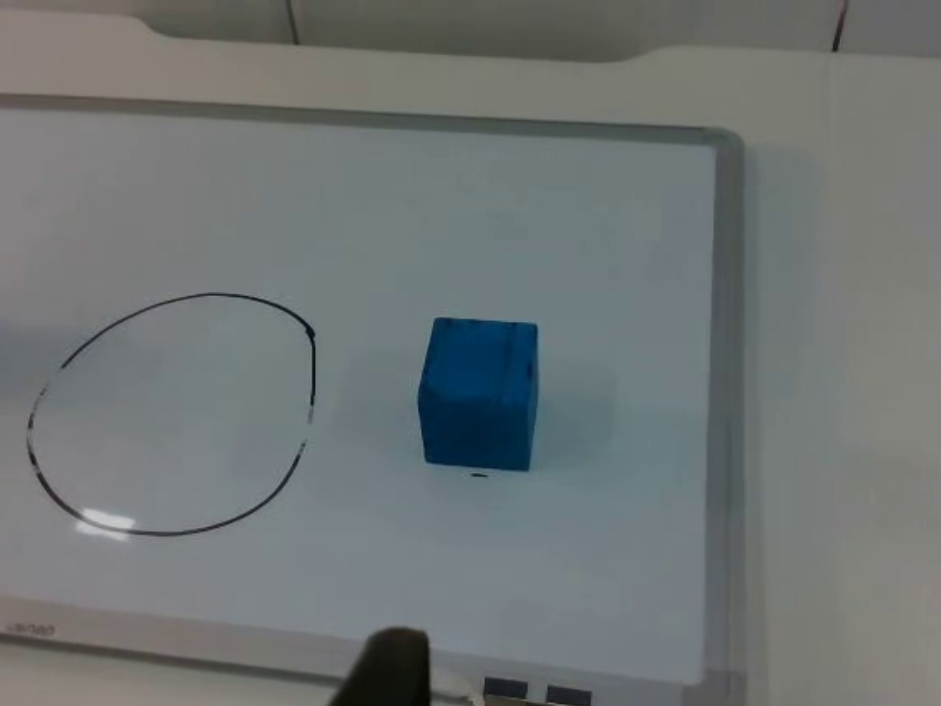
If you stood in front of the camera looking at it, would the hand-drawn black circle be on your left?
No.

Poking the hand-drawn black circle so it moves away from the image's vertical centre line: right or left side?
Right.

